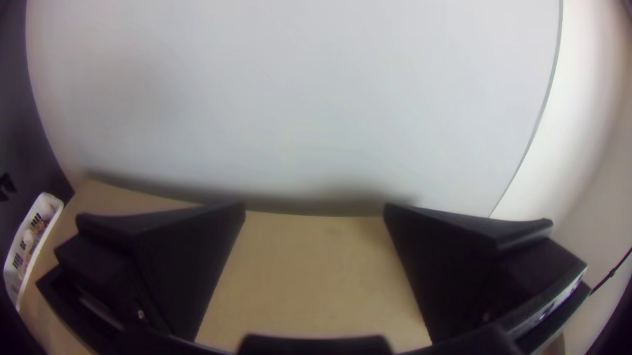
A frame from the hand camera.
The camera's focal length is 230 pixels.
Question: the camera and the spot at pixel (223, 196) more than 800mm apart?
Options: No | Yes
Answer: No

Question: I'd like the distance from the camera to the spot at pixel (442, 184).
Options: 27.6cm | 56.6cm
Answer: 56.6cm

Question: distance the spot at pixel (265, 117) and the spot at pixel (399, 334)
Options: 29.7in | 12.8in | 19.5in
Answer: 19.5in

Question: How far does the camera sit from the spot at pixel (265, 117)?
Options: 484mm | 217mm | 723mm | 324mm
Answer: 484mm

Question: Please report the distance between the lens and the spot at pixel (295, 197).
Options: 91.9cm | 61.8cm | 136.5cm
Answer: 61.8cm

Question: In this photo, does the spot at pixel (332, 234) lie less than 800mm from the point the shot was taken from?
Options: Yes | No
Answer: Yes

